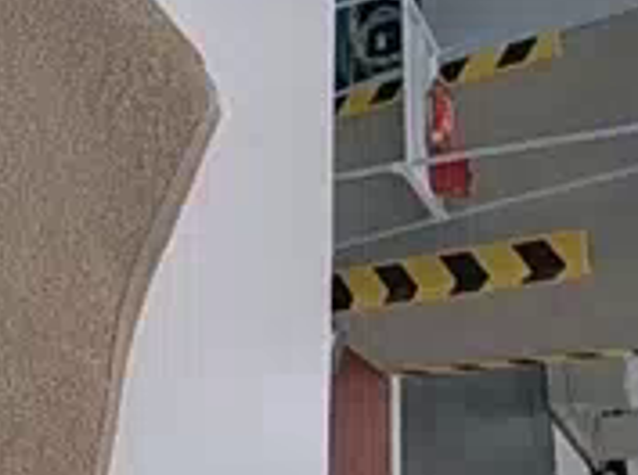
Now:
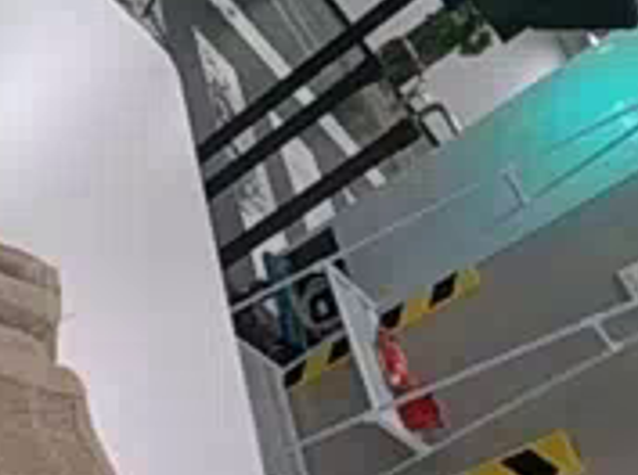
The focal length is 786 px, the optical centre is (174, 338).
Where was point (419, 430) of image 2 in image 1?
[444, 194]
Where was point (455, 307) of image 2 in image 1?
[523, 75]
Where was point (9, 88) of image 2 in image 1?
out of view
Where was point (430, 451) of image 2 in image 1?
[447, 218]
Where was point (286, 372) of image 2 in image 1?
hidden
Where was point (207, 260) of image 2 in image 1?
out of view
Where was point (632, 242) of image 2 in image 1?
out of view
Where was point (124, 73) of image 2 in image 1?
out of view
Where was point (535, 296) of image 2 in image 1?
[612, 83]
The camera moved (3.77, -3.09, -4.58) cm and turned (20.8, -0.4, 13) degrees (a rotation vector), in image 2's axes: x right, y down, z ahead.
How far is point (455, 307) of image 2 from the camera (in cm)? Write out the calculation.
Match in image 1: (523, 75)
Lens distortion: small
With the camera's turn undone = (523, 75) rotated by (-20.8, 0.4, -13) degrees = (473, 300)
Parallax in x = 473 - 455 = 18 px
Pixels from centre = 473 - 174 = 299 px
Depth = (focal length * move right - pixels from centre * move ahead) / parallax = (786 * 3.77 - 299 * (-4.58)) / 18 = (2963.22 - (-1369.42)) / 18 = 4332.64 / 18 = 240.7 cm
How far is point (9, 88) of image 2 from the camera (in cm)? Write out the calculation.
Match in image 1: out of view, so can't triangulate
Estimated depth ~ 55.9 cm
